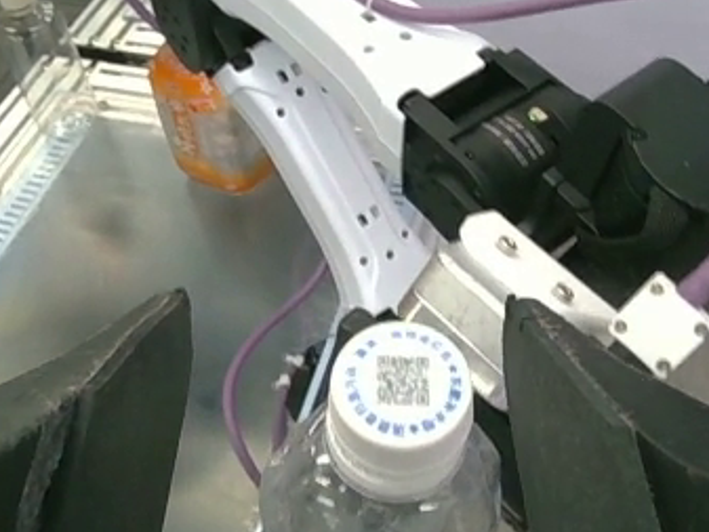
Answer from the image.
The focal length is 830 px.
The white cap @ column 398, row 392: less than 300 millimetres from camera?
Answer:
yes
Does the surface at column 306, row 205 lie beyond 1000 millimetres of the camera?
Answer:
no
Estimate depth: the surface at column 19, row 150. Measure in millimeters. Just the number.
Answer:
883
